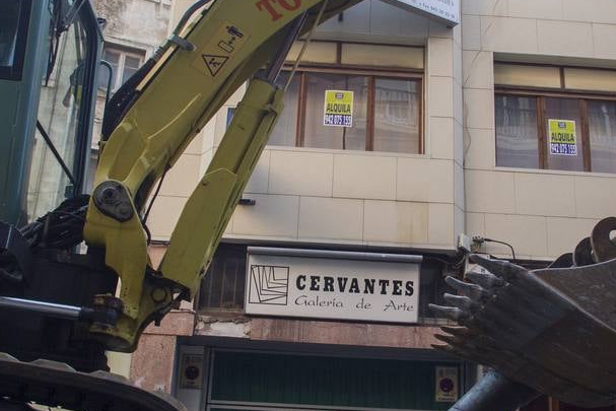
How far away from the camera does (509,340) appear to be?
11.7ft

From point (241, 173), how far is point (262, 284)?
6478mm

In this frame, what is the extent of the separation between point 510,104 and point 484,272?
9103 mm

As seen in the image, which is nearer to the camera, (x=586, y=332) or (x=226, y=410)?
(x=586, y=332)

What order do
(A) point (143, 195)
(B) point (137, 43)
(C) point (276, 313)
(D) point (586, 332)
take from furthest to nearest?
(B) point (137, 43)
(C) point (276, 313)
(A) point (143, 195)
(D) point (586, 332)

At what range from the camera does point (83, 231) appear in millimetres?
4053

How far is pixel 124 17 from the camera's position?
841 inches

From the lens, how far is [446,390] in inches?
443

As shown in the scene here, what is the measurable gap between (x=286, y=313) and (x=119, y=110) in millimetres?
6539

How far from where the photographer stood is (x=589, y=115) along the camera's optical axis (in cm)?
1231

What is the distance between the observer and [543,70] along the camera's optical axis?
40.9 feet

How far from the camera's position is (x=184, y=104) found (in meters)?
4.35

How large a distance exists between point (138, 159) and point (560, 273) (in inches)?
82.5

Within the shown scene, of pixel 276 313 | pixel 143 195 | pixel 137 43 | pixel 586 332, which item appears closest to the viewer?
pixel 586 332

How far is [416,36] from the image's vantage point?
12.1 metres

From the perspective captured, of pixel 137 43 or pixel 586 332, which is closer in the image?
pixel 586 332

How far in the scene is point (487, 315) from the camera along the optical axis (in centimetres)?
358

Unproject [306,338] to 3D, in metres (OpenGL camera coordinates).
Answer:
(-0.01, -1.72, -10.81)

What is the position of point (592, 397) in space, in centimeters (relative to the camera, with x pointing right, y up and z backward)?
(123, -83, -356)

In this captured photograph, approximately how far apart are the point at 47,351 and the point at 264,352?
7.67 m

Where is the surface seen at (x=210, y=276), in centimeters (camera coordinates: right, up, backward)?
(-128, -94, -1110)

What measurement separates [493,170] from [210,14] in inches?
307

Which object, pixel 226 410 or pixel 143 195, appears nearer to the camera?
pixel 143 195
